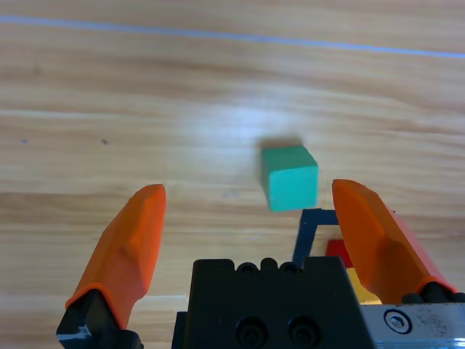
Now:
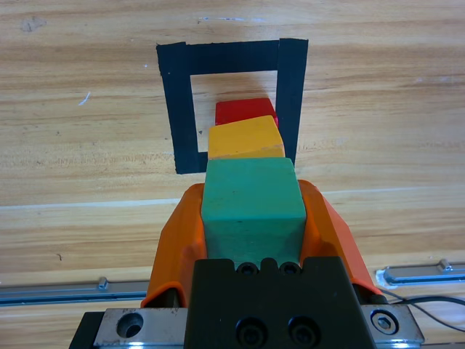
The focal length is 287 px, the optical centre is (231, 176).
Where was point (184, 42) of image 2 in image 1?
[320, 208]
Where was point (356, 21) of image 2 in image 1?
[424, 204]
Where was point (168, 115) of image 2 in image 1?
[295, 245]
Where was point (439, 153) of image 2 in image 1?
[461, 274]
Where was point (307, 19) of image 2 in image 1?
[397, 202]
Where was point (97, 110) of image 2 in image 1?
[249, 240]
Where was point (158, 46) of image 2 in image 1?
[304, 209]
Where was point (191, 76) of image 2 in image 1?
[318, 225]
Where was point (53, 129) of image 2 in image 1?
[213, 249]
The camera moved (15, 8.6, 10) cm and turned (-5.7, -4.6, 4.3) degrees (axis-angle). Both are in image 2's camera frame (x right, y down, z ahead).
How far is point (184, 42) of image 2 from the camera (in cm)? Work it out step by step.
In image 1: (320, 208)
Lens distortion: small
Without the rotation = (320, 208) rotated by (5.7, 4.6, -4.3) degrees = (347, 172)
Shift in x = 347 - 184 = 163 px
Pixels from centre = 347 - 231 = 116 px
Depth = (focal length * move right - pixels from centre * move ahead) / shift = (287 * 15 - 116 * 10) / 163 = (4305 - 1160) / 163 = 3145 / 163 = 19.3 cm
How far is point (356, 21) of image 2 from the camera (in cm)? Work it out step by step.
In image 1: (424, 204)
Lens distortion: small
Without the rotation = (424, 204) rotated by (5.7, 4.6, -4.3) degrees = (460, 160)
Shift in y = 160 - 21 = 139 px
Pixels from centre = 160 - 176 = -16 px
Depth = (focal length * move down - pixels from centre * move ahead) / shift = (287 * 8.6 - (-16) * 10) / 139 = (2468.2 - (-160)) / 139 = 2628.2 / 139 = 18.9 cm
